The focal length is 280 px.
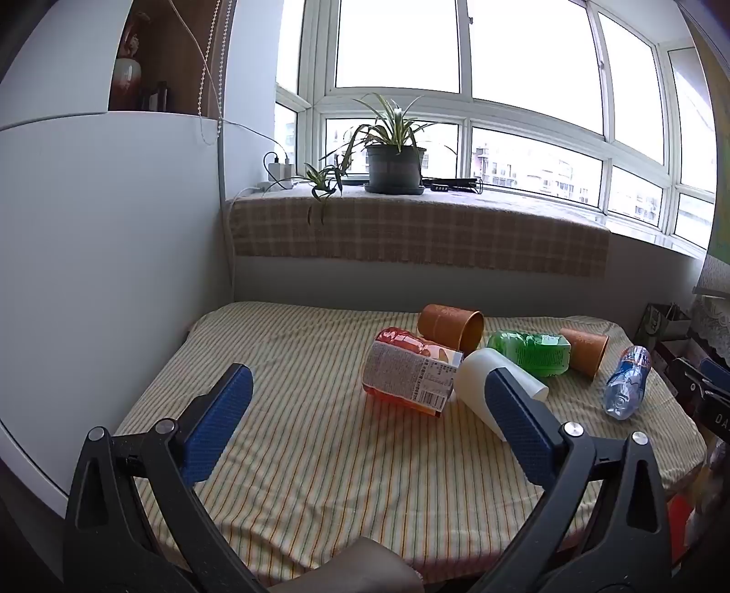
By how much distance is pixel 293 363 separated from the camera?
0.376m

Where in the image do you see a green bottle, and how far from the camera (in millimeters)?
(531, 351), 317 millimeters

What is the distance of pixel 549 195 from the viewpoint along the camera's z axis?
1.186 metres

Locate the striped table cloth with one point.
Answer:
(319, 456)

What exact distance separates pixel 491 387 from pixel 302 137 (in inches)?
51.33

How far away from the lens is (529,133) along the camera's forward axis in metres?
1.051

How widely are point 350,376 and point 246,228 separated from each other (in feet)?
1.377

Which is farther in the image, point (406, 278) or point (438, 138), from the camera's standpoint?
point (438, 138)

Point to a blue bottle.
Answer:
(628,381)

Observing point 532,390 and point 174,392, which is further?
point 174,392

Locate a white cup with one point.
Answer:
(474, 378)

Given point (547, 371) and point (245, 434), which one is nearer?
point (245, 434)

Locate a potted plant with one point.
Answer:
(394, 159)

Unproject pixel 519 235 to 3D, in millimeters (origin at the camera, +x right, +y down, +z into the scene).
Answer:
(326, -117, 533)

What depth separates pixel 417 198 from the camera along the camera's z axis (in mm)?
553

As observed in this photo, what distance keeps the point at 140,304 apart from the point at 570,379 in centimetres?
68.9

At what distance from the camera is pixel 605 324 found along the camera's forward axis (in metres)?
0.435

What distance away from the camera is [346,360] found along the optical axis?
38.8cm

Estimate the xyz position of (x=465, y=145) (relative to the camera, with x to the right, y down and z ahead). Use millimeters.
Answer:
(458, -668, 1130)

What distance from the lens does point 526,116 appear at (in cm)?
100.6

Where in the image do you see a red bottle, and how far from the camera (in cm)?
(410, 378), 26.9 cm

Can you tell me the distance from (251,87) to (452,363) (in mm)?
776

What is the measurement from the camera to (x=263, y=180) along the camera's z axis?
28.59 inches
